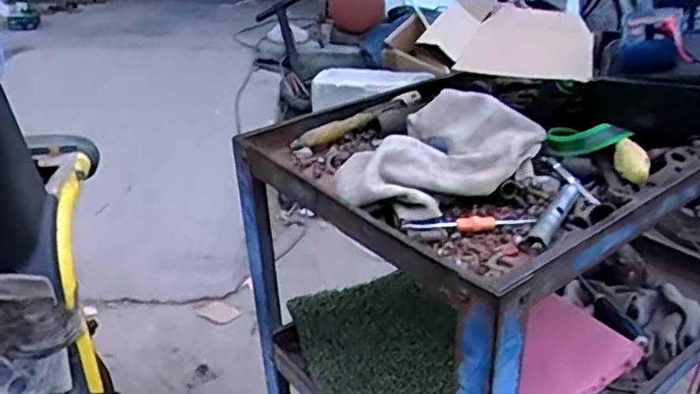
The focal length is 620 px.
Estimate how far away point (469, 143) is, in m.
0.605
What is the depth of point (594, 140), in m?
0.690
